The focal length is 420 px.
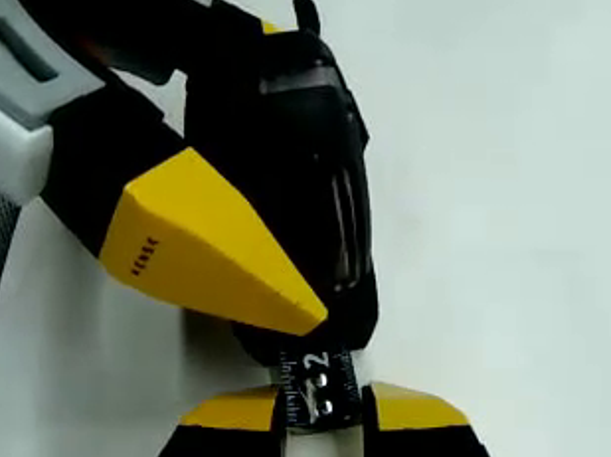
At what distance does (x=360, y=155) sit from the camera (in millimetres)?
103

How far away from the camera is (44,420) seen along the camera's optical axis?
13.3 centimetres

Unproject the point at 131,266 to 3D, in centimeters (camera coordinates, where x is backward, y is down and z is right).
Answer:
(-8.7, 0.9, -3.9)

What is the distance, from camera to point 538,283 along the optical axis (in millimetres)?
147

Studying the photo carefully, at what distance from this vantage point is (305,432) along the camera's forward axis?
12.1 centimetres

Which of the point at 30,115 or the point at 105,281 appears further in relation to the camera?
the point at 105,281

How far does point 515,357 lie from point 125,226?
13.2 centimetres

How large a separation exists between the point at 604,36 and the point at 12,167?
37.0 centimetres

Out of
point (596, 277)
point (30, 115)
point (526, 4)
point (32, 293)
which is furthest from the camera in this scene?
point (526, 4)

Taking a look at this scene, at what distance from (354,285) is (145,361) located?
0.286 feet

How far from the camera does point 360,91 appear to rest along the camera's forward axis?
0.726 ft

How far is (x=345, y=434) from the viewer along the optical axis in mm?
126

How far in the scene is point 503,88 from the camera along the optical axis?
0.21 m

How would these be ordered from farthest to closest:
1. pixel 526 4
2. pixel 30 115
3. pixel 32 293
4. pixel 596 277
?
1. pixel 526 4
2. pixel 32 293
3. pixel 596 277
4. pixel 30 115

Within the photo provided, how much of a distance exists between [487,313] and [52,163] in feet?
0.48

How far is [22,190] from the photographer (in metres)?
0.08

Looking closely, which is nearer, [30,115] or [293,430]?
[30,115]

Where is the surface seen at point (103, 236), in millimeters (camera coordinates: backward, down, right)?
(-85, 2, -44)

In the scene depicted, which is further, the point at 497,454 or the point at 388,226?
the point at 388,226

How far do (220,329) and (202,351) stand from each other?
0.01 meters

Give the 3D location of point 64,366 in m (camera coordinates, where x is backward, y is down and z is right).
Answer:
(-0.146, 0.059, -0.099)

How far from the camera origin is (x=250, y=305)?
9.3 centimetres

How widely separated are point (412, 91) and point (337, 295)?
0.15 meters
